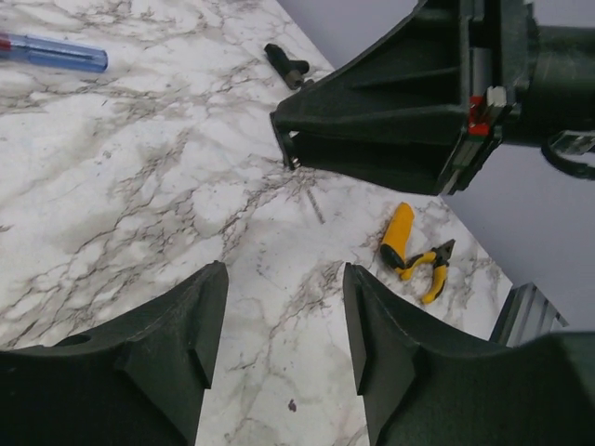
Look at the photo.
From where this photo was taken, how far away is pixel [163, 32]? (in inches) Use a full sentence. Measured from the camera, pixel [163, 32] is 18.2 in away.
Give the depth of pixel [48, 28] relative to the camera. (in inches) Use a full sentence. Seen from the camera, pixel [48, 28] lies at a depth of 14.5 in.
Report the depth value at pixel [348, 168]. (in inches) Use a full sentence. In camera coordinates, pixel [348, 168] has a depth of 7.4 in.
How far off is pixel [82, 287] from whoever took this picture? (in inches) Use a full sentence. From where the picture was taken, pixel [82, 287] is about 10.5 in away.
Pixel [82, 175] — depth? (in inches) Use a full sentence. In camera coordinates, pixel [82, 175] has a depth of 12.2 in.
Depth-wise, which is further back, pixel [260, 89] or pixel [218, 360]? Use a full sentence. Comparing how far pixel [260, 89] and pixel [218, 360] are from the camera, the farther is pixel [260, 89].
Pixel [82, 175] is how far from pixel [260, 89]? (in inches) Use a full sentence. The segment joining pixel [260, 89] and pixel [82, 175] has a length of 11.1 in.
